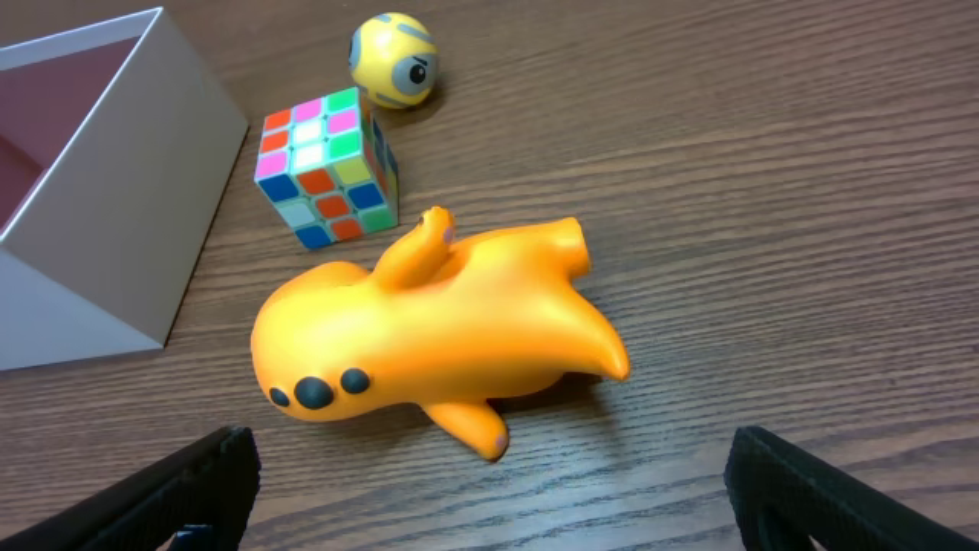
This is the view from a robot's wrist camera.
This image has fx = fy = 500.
How would the gripper need to translate, in its own coordinates, for its tips to touch the multicoloured puzzle cube? Roughly is fine.
0.08 meters left, 0.02 meters up, 0.17 meters forward
how far ahead along the gripper direction is the yellow toy located at <456, 328>
Roughly is fine.
0.08 meters
aim check on the yellow toy located at <456, 328>, tolerance 0.035 meters
Yep
